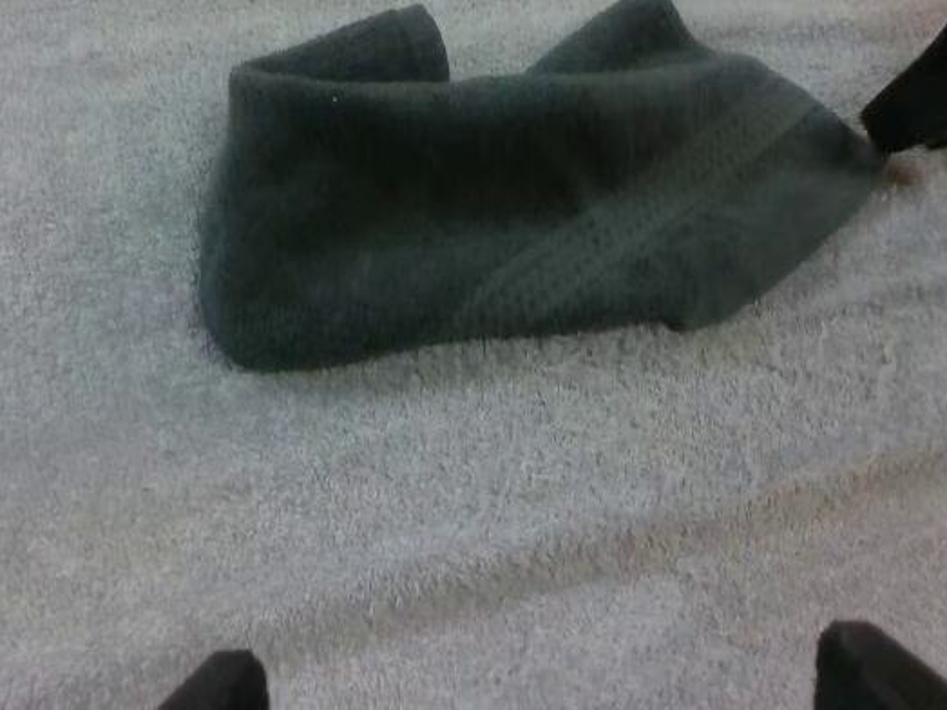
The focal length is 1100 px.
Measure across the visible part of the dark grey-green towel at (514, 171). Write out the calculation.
True size: about 22.3 cm
Endpoints: (206, 203), (860, 137)
Apparent size = sqrt((860 - 206)^2 + (203 - 137)^2) = 657 px
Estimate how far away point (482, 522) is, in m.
0.296
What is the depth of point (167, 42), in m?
0.349
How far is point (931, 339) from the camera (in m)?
0.360
